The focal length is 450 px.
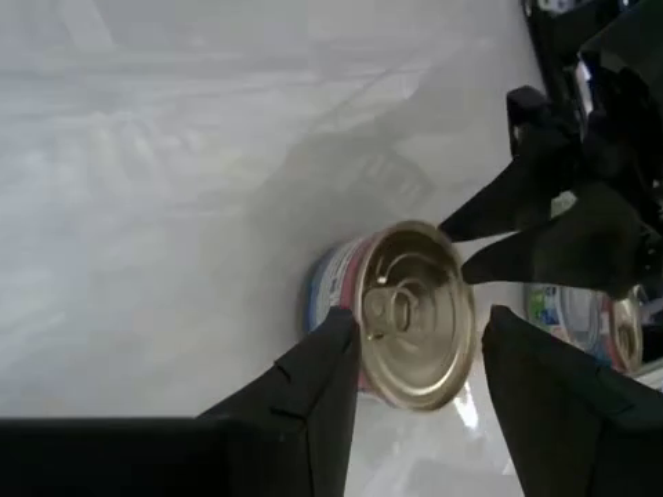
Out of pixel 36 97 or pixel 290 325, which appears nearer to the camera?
pixel 36 97

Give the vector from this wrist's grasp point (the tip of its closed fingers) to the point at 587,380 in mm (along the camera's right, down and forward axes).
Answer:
(17, 0, -44)

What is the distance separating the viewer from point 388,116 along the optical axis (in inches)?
10.91

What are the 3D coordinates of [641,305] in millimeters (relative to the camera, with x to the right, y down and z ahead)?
(343, 63, 459)

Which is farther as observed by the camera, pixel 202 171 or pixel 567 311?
pixel 567 311

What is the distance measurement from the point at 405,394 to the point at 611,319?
0.311 m

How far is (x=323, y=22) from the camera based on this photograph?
0.250 meters

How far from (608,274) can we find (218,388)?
0.596 ft

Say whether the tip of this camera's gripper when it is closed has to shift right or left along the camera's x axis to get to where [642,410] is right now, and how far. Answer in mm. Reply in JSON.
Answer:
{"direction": "right", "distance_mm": 19}

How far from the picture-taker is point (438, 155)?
1.014 feet

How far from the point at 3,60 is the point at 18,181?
1.52 inches

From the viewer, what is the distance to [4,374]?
137 millimetres

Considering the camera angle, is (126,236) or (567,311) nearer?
(126,236)

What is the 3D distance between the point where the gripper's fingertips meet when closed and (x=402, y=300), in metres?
0.089

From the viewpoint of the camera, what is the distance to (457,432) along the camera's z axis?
0.276 meters

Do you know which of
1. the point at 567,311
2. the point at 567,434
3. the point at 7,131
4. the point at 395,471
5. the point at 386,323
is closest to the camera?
the point at 567,434

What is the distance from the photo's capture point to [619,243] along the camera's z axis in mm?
187

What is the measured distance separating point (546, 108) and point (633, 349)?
29.9 centimetres

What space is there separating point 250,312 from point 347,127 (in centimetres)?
11.8

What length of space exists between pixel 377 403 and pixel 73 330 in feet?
0.478

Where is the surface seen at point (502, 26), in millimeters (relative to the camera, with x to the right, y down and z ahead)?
(166, -216, 420)

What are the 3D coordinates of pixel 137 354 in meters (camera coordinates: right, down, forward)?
(-0.066, 0.036, 0.161)

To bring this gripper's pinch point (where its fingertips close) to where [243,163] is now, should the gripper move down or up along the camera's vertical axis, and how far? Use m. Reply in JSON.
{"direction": "up", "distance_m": 0.057}

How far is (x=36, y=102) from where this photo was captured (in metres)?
0.153

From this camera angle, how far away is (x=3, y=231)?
142 millimetres

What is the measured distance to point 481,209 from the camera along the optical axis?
23.7cm

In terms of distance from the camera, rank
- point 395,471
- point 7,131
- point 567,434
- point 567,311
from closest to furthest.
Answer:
point 567,434 < point 7,131 < point 395,471 < point 567,311
